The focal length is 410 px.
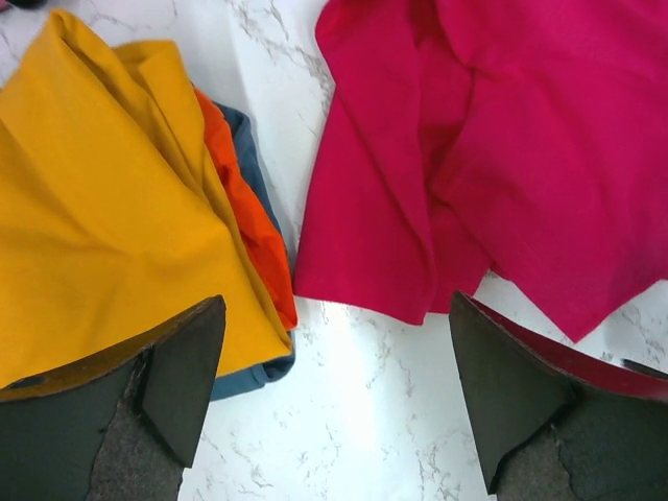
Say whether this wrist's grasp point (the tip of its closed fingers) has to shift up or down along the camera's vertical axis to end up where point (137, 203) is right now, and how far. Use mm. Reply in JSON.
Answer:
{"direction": "up", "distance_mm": 45}

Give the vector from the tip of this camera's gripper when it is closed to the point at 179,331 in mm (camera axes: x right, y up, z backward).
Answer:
(-40, -2, 43)

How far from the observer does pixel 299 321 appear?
0.312m

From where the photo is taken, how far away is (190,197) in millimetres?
218

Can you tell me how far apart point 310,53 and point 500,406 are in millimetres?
277

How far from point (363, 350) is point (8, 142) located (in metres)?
0.262

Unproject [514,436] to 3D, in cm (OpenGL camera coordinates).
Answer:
(4.0, -4.3, -9.4)

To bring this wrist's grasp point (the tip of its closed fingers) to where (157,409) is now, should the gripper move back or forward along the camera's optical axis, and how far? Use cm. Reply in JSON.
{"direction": "back", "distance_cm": 5.6}

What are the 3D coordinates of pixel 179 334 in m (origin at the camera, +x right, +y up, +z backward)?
(-0.042, -0.021, -0.106)

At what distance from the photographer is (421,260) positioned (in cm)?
28.7

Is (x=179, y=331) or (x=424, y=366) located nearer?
(x=179, y=331)

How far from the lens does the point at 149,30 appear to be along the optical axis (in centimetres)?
30.7

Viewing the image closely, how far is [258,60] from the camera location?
30.2 centimetres

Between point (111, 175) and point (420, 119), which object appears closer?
point (111, 175)

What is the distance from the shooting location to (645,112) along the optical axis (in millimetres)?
267

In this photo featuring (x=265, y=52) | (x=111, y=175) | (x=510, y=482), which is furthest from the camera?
(x=265, y=52)

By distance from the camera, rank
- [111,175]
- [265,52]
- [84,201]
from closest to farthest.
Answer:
[111,175]
[84,201]
[265,52]

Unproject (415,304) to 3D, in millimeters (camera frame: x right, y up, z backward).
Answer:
(54, -37, -289)

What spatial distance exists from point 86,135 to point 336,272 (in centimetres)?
17.2

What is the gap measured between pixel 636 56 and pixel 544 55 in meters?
0.062

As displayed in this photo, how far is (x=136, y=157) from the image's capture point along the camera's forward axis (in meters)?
0.204

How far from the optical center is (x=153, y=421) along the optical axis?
3.61 inches

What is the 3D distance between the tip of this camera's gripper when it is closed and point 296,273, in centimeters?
15.2

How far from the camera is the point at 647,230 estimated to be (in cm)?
26.9

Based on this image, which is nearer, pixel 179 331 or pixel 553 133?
pixel 179 331

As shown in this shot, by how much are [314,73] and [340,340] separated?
7.86 inches

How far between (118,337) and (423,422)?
8.72 inches
